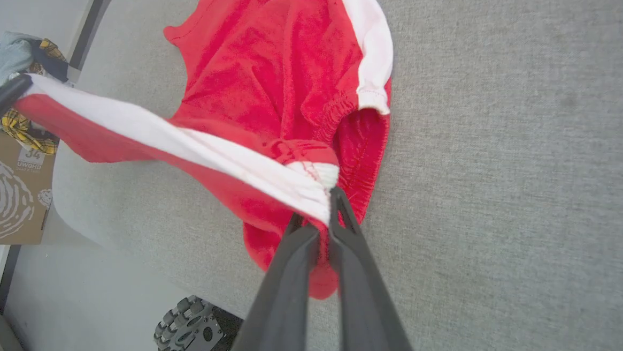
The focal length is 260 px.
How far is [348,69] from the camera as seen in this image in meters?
0.172

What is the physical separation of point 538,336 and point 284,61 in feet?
0.723

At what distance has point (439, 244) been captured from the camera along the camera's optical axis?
153 millimetres

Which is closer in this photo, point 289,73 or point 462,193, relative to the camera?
point 462,193

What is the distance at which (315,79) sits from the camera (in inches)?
7.30

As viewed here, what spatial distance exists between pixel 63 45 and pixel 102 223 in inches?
73.93

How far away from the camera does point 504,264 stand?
13.8 cm

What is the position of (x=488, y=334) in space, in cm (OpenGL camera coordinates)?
(9.4, -8.4, -13.9)

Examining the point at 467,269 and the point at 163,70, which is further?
the point at 163,70

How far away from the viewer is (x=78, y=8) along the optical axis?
5.018 ft

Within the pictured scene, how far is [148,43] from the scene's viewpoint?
35.2 centimetres

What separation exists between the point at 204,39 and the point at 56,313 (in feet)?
5.095

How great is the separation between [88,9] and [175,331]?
204.5cm

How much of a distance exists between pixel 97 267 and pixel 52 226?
2.234ft

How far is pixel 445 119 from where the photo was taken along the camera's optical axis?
157 millimetres

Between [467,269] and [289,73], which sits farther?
[289,73]

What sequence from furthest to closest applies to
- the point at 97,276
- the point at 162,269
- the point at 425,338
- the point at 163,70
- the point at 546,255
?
the point at 97,276, the point at 163,70, the point at 162,269, the point at 425,338, the point at 546,255

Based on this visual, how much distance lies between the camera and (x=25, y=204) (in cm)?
127.3

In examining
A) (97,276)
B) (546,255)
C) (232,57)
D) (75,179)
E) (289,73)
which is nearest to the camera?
(546,255)

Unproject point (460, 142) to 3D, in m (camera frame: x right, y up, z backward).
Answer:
(0.087, 0.019, -0.152)

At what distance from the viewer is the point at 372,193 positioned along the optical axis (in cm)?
17.4

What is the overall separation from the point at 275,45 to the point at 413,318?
21.7cm

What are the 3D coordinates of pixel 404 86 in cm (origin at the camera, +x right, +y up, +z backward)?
(6.1, 5.9, -17.2)
